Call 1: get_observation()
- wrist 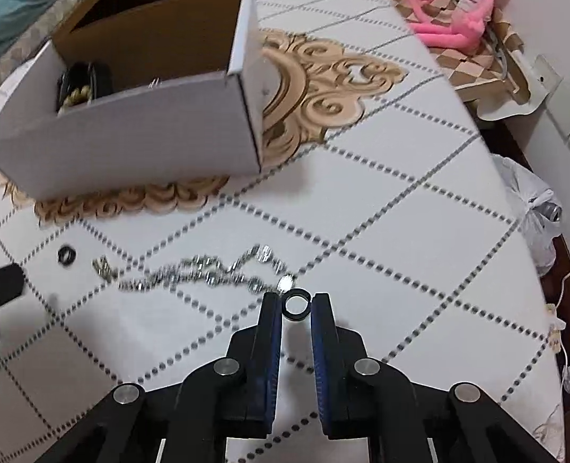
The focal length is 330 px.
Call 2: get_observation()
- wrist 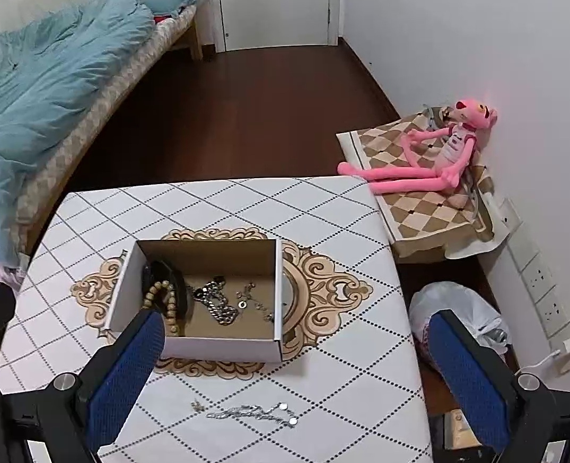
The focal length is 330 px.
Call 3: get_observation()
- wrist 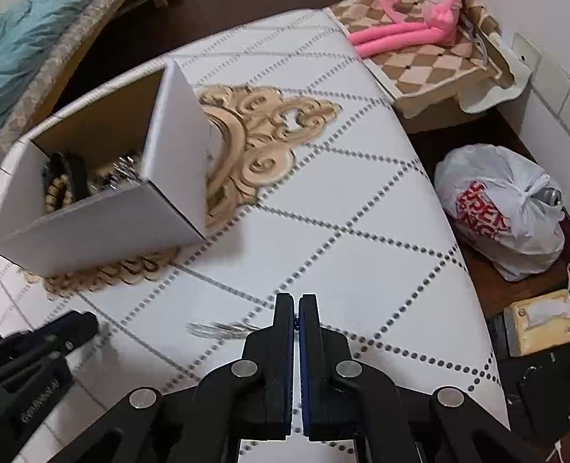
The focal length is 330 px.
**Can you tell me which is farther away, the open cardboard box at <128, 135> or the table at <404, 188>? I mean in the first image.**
The farther one is the table.

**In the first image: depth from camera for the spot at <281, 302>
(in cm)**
Approximately 11.9 centimetres.

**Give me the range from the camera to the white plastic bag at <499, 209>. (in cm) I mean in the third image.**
That's 42.7 centimetres.

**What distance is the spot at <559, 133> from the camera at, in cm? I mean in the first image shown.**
Maybe 45.9 centimetres.

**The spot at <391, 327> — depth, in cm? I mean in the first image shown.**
13.9 centimetres or so.

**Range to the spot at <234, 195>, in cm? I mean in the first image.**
Looks like 18.0 centimetres.

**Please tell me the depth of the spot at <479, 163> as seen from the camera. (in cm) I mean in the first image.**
Its depth is about 17.4 centimetres.

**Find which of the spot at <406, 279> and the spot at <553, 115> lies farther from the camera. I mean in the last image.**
The spot at <553, 115> is the farther one.

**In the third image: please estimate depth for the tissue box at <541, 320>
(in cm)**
It's 39.9 centimetres away.

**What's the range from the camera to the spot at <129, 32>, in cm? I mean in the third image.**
Around 172.2 centimetres.

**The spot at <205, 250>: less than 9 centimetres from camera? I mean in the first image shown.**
No.

